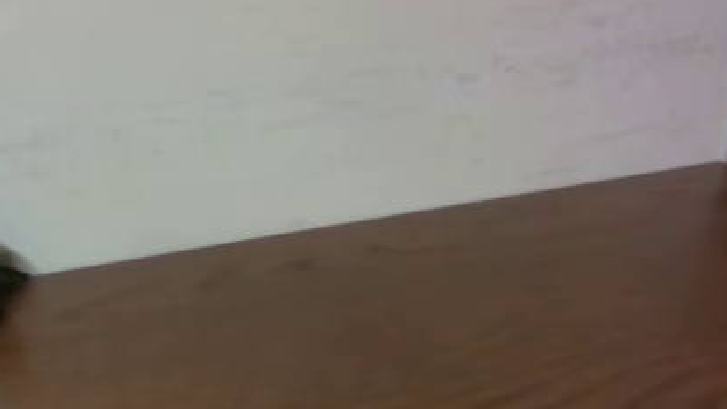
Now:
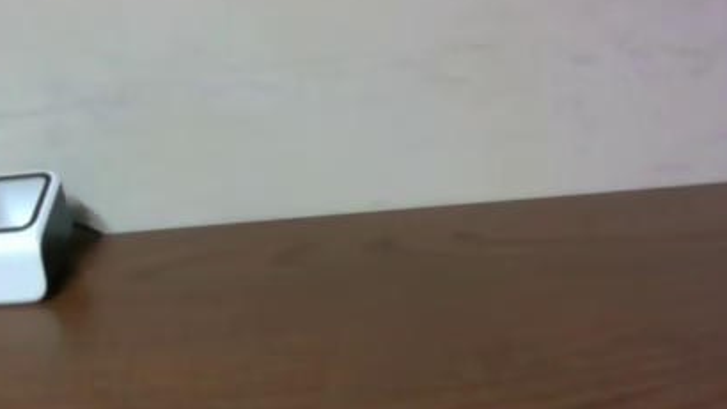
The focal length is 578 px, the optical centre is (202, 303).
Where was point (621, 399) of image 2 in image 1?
[521, 392]
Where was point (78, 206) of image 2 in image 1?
[2, 250]
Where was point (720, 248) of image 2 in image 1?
[602, 242]
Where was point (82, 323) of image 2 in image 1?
[10, 368]
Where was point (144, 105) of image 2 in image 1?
[59, 146]
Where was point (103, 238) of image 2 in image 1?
[30, 280]
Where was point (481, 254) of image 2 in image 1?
[393, 264]
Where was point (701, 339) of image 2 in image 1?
[588, 328]
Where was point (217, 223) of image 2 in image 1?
[143, 256]
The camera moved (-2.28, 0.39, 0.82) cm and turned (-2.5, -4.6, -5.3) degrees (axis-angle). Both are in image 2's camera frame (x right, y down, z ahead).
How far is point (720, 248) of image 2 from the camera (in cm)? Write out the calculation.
In image 1: (602, 242)
Lens distortion: too large to triangulate
Estimated depth: about 43.9 cm
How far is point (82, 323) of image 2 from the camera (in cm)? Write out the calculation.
In image 1: (10, 368)
Lens distortion: small
With the camera's turn undone = (10, 368) rotated by (2.5, 4.6, 5.3) degrees = (57, 326)
Disparity in x = 57 - 82 = -25 px
Pixels from centre = 57 - 202 = -145 px
Depth = (focal length * move right - pixels from centre * move ahead) / disparity = (578 * (-2.28) - (-145) * 0.82) / (-25) = (-1317.84 - (-118.9)) / (-25) = -1198.94 / (-25) = 48.0 cm
